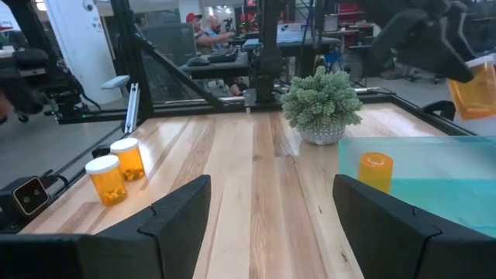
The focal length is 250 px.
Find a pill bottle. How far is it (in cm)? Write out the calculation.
Position in the image: (102, 167)
Edge pixels: (98, 157), (120, 200)
Size in pixels = √((120 - 98)² + (200 - 157)²) = 48 px
True size ≈ 7.2 cm
Distance = focal length × true size / size in pixels = 250 × 7.2 / 48 = 37.5 cm
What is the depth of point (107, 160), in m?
0.372
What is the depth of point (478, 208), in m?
0.323
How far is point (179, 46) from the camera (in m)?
1.927
